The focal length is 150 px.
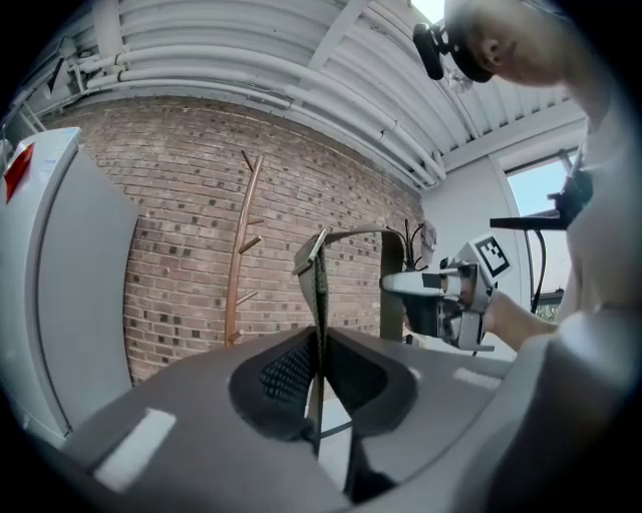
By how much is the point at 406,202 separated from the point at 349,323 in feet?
5.021

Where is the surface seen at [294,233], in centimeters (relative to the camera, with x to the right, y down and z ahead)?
(-15.4, -12.9, 91.7)

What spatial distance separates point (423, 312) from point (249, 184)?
634 millimetres

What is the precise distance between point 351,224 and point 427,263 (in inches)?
24.08

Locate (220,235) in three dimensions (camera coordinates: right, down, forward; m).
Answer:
(-0.530, -0.101, 0.719)

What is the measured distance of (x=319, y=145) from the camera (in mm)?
1126

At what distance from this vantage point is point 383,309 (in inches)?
8.13

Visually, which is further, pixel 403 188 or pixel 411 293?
pixel 403 188

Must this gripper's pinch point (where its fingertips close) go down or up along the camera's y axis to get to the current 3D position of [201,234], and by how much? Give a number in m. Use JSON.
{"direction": "up", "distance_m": 0.158}

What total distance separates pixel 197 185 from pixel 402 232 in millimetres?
1770

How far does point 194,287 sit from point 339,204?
1077 mm

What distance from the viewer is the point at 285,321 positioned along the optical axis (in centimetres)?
81.6

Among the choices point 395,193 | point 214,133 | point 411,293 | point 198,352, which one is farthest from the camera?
point 395,193

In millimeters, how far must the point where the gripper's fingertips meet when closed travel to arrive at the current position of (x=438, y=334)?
197

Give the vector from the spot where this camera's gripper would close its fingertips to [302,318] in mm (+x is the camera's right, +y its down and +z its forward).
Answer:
(-110, 330, 756)

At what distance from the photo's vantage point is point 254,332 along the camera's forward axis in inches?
28.75

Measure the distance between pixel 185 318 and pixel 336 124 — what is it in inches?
68.32

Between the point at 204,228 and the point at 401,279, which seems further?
the point at 204,228

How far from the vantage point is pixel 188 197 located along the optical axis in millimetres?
650

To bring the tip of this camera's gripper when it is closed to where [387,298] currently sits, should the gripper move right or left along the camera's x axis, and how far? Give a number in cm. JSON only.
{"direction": "right", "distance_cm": 9.1}

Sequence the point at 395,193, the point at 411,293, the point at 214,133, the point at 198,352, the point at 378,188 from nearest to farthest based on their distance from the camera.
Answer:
the point at 411,293 → the point at 198,352 → the point at 214,133 → the point at 378,188 → the point at 395,193

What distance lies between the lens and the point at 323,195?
3.476 feet

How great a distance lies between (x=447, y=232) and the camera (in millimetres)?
1500

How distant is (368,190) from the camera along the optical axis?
1.310m

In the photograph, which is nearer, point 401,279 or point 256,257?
point 401,279

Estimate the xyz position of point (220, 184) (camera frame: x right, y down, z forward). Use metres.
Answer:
(-0.578, -0.409, 0.741)

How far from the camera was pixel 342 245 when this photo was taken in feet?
3.514
